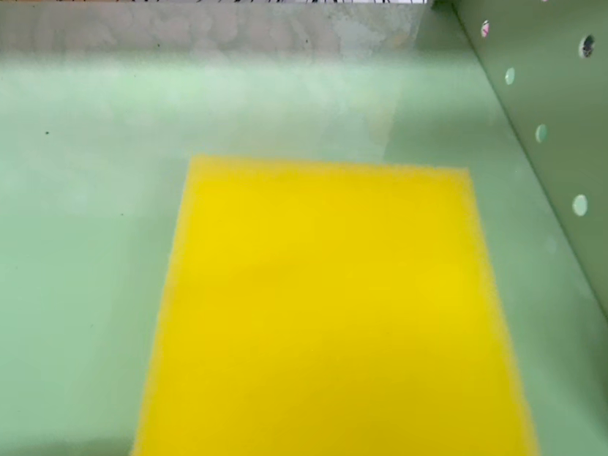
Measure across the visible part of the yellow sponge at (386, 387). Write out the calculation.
Real span ≈ 6.9 cm
Edge pixels: (149, 375), (521, 395)
Apparent span = √((521 - 149)² + (395 - 375)²) = 373 px
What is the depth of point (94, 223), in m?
0.149
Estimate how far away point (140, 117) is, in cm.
17.7
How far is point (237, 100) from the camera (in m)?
0.184
